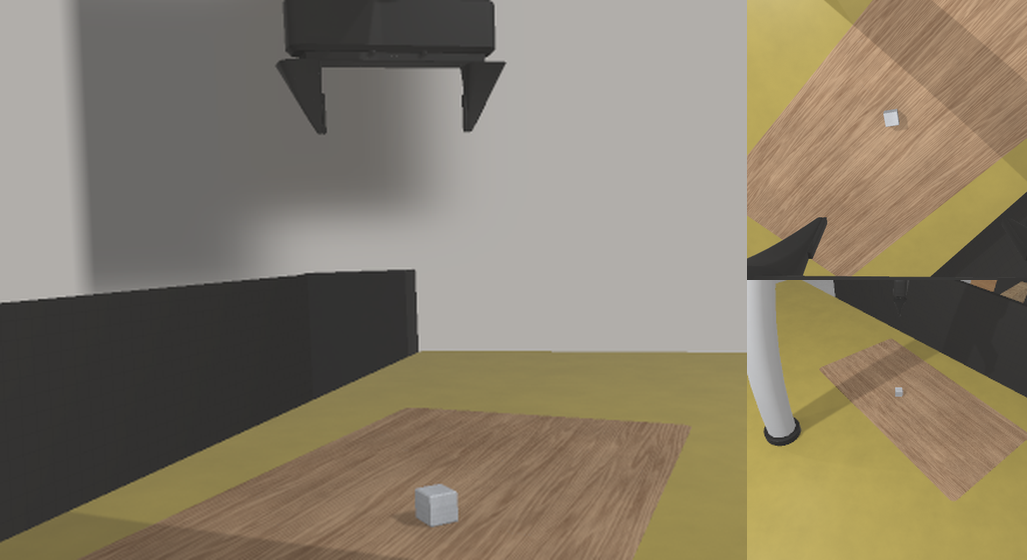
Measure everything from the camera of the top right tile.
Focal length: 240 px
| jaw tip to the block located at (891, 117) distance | 0.242 m |
